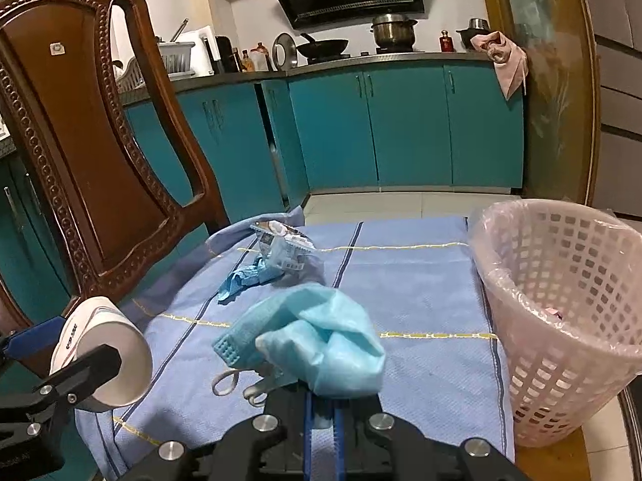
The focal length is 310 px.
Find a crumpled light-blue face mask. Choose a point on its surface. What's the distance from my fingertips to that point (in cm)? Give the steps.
Where the fingertips would meet: at (326, 369), depth: about 12.9 cm
Crumpled light-blue face mask: at (323, 340), depth: about 9.6 cm
Forward = object depth - fingertip depth = 9.6 - 12.9 = -3.3 cm
Right of the fingertips: about -0.1 cm
Down from the fingertips: about -1.9 cm
Straight-line distance = sqrt(forward^2 + right^2 + down^2) = sqrt((-3.3)^2 + (-0.1)^2 + (-1.9)^2) = 3.8 cm
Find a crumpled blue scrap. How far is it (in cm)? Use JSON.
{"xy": [247, 274], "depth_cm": 38.6}
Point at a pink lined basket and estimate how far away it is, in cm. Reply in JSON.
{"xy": [579, 310], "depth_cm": 35.8}
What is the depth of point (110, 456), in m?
0.20
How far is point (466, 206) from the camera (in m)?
1.44
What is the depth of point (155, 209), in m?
0.38
